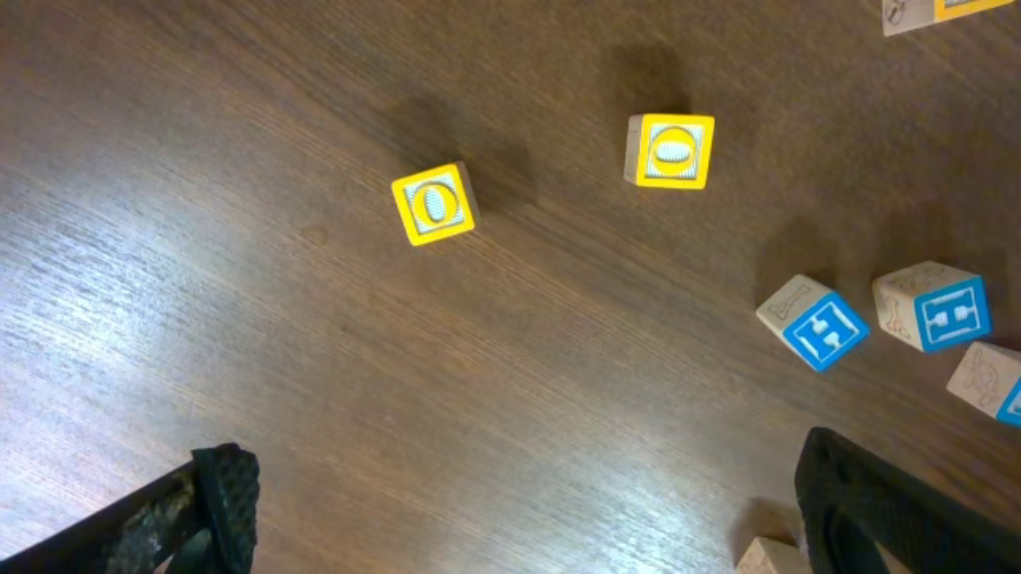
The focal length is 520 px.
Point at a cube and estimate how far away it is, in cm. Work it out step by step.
Pixel: (809, 318)
Opposite edges: (788, 346), (838, 296)
Size in the image = sqrt((838 - 788)^2 + (346 - 296)^2) = 71 px
Real size ≈ 3.1 cm
Depth = focal length * real size / size in the image = 520 * 3.1 / 71 = 22.7 cm
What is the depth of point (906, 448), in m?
0.29
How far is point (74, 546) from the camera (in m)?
0.06
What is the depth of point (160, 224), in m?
0.27
